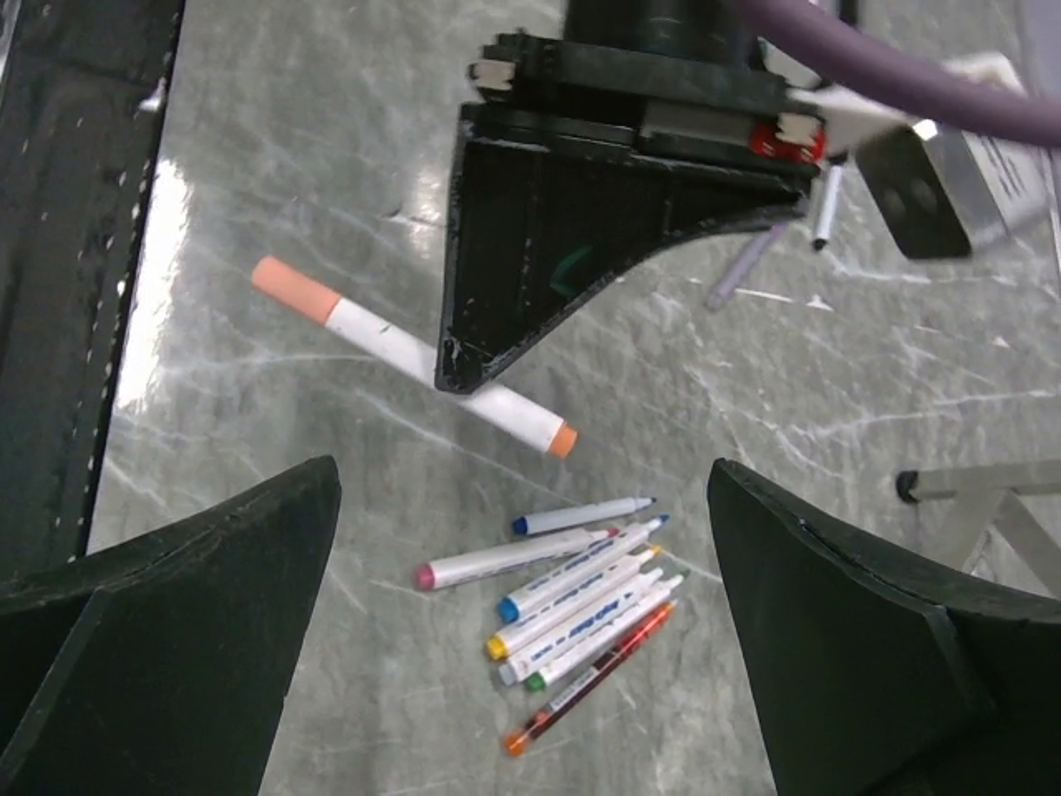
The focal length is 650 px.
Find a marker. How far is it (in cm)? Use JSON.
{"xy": [476, 564], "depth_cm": 32.5}
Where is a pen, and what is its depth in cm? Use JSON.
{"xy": [566, 518], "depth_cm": 35.1}
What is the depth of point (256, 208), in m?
0.327
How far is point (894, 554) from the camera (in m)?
0.091
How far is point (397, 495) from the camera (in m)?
0.326
